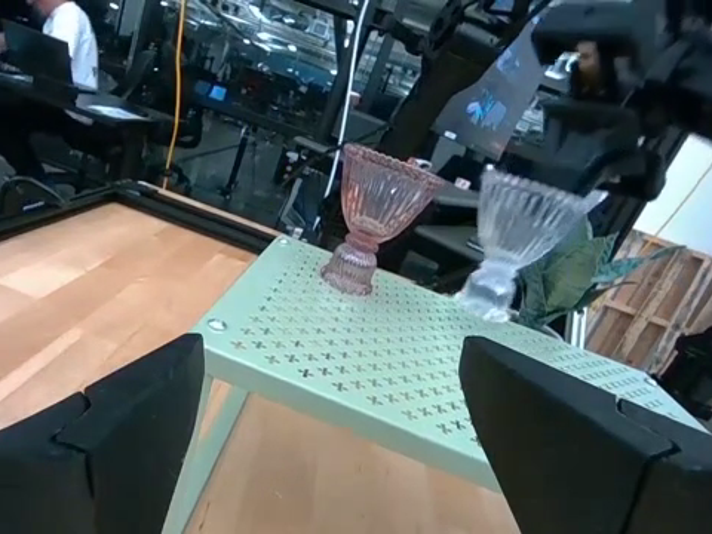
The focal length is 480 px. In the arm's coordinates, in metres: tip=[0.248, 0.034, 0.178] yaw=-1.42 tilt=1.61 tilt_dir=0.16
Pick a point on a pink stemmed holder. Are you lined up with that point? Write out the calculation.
Pink stemmed holder: pixel (378, 209)
Spot straight below the gripper: below the image
Offset right in the image ≈ 0.045 m
Offset up in the image ≈ 0.198 m
Image right, in the arm's axes = (cos(yaw), sin(yaw)) = (cos(-1.42), sin(-1.42)) = (0.150, -0.989)
Image up, in the arm's axes = (-sin(yaw), cos(yaw)) = (0.989, 0.150)
Move = offset right * image right + offset up * image up = 0.045 * (0.150, -0.989) + 0.198 * (0.989, 0.150) = (0.203, -0.015) m
Target = tip + move = (0.248, 0.034) + (0.203, -0.015) = (0.451, 0.019) m
Distance to move = sqrt(0.203^2 + (-0.015)^2) = 0.204 m
Lined up (within 0.02 m)? 0.204 >= 0.02, so no
